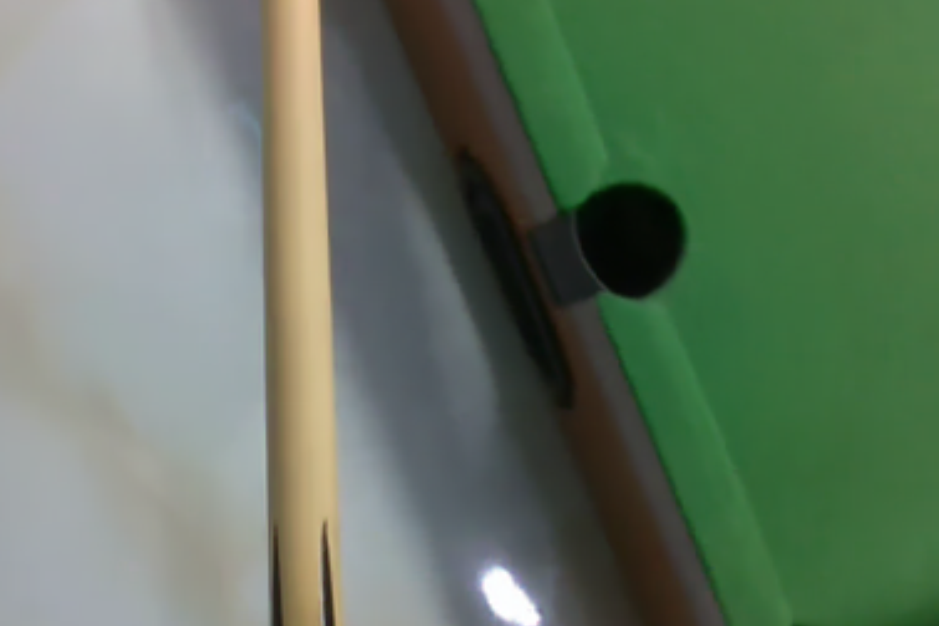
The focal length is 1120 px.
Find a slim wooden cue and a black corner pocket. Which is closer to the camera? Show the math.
Slim wooden cue: pixel (299, 314), depth ≈ 16.5 cm
Black corner pocket: pixel (629, 219), depth ≈ 33.7 cm
Comparison: 16.5 < 33.7
Closer to the camera: slim wooden cue
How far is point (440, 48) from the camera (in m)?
0.332
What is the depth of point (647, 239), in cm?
33.7
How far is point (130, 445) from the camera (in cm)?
38.4
